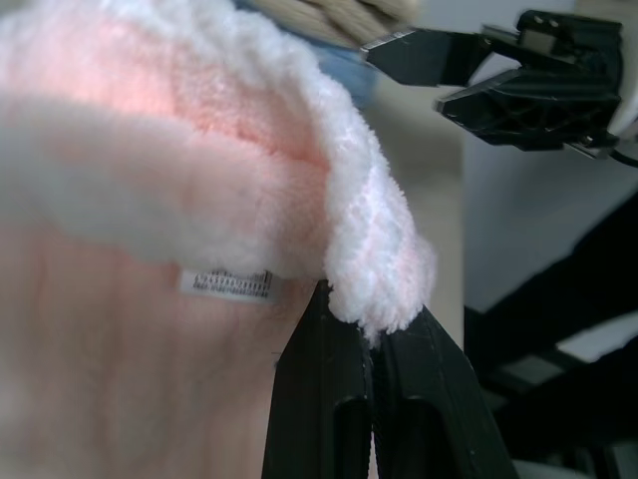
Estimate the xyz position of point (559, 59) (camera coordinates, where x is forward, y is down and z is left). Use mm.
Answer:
(157, -74, -98)

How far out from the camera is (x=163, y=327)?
107mm

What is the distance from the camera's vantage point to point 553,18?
0.16 meters

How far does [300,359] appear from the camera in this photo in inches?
2.56

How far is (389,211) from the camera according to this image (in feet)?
0.23

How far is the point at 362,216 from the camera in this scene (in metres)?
0.07

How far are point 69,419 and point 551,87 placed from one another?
19.0 centimetres

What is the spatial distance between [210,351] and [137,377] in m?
0.02

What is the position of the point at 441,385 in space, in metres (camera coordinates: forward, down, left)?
(0.062, 0.023, -0.019)

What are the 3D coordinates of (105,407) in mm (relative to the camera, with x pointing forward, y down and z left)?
(105, 45, 58)

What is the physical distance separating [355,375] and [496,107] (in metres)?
0.13

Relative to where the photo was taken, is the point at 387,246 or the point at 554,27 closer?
the point at 387,246

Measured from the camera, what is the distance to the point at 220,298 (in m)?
0.10

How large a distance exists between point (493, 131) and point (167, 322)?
137 millimetres

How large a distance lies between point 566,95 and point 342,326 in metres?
0.14

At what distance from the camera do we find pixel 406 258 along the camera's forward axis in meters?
0.07

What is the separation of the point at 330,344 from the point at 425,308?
1.9cm

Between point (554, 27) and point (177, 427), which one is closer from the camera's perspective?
point (177, 427)

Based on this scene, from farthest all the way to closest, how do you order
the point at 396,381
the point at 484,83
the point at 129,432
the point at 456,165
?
the point at 456,165 → the point at 484,83 → the point at 129,432 → the point at 396,381

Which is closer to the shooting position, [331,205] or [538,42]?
[331,205]

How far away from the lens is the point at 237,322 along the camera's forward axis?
0.10 meters

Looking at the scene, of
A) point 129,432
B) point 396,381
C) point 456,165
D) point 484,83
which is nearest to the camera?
point 396,381

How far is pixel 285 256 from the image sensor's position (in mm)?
91
